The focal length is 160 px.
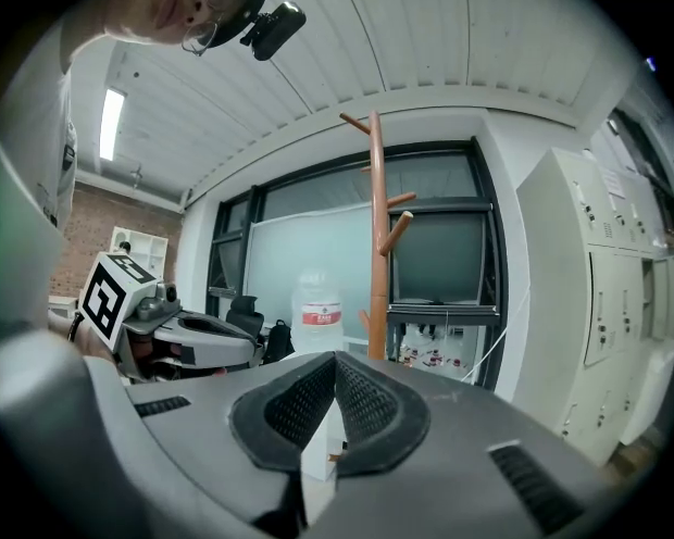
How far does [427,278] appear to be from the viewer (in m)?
1.286

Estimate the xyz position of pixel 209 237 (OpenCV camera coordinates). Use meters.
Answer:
(-2.128, -0.537, 2.306)

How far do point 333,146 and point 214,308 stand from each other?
2.824 metres

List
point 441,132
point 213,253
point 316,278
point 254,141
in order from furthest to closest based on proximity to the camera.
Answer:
1. point 213,253
2. point 254,141
3. point 441,132
4. point 316,278

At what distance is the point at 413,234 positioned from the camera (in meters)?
1.316

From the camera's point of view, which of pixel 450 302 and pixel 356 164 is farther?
pixel 356 164

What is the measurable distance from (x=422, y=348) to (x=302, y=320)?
145.4 centimetres

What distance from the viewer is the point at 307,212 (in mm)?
1707

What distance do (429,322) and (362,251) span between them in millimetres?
775

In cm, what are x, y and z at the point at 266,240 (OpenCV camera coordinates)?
(-84.9, -35.0, 188.2)

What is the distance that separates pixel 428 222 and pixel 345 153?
110.7cm

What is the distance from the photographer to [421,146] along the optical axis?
1.267 m

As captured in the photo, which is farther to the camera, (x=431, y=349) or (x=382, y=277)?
(x=431, y=349)

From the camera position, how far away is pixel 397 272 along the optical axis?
1387 millimetres

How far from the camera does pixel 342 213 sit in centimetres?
152.3

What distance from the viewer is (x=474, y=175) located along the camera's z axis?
3.723 ft

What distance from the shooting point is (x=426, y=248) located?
1.281 metres

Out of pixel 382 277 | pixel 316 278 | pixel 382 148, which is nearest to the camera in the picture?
pixel 382 277

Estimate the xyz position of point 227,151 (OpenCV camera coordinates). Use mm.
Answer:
(-1453, -1575, 1665)

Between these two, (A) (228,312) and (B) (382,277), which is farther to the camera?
(A) (228,312)

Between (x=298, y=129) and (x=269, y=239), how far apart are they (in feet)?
4.155

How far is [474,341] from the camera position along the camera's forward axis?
1.255 metres

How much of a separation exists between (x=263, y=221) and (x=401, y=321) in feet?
6.648
